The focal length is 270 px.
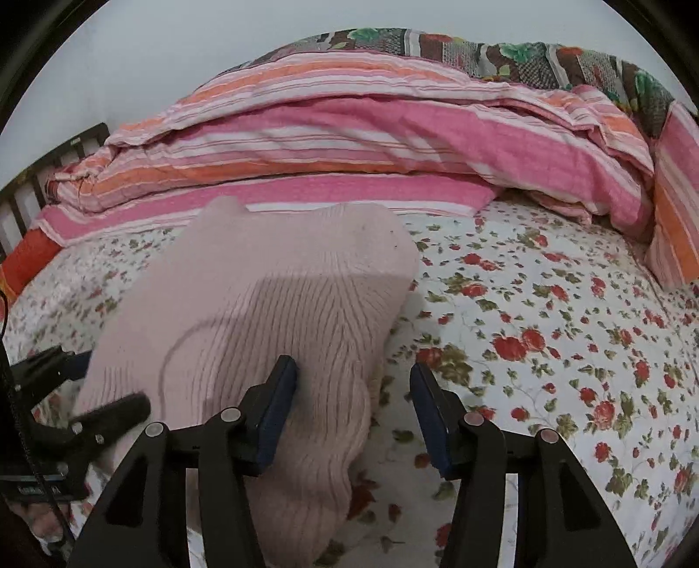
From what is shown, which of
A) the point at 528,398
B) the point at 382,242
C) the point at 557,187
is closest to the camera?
the point at 528,398

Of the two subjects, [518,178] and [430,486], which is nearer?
[430,486]

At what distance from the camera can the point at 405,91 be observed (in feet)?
0.82

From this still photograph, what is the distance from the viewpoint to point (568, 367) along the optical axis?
126 mm

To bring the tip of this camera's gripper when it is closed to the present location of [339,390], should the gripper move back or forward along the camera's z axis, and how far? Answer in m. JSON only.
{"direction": "back", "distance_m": 0.026}

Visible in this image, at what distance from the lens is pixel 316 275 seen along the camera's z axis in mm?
154

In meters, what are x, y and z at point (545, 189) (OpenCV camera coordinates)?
(0.245, -0.139, 0.261)

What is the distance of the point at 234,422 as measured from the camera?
6.9 centimetres

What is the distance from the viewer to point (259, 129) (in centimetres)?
30.2

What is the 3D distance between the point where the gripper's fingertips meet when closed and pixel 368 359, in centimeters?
1.9

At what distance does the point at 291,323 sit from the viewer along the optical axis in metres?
0.13

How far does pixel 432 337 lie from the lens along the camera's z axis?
0.16 metres

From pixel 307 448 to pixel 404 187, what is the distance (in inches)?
11.94

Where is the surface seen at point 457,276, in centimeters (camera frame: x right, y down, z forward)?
(8.3, -1.7, 20.7)

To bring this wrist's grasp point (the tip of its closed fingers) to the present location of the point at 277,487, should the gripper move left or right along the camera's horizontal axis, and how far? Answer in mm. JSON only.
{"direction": "left", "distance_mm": 29}

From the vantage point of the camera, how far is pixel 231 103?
28.1cm

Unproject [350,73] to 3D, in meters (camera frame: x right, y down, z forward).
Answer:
(-0.006, -0.288, 0.257)

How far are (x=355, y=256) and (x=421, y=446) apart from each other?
11.2 cm

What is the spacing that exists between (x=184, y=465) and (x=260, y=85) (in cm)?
42.0

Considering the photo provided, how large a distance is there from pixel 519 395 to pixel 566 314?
99 mm

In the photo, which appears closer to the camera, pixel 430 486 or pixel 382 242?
pixel 430 486

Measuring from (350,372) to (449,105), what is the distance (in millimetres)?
319

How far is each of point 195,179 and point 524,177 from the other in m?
0.49

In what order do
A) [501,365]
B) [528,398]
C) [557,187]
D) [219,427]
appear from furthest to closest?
[557,187] > [501,365] > [528,398] > [219,427]

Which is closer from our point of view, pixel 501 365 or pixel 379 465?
pixel 379 465

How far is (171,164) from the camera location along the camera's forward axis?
1.112 ft

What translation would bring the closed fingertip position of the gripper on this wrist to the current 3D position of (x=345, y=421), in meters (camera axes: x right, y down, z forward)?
(-0.005, 0.011, -0.035)
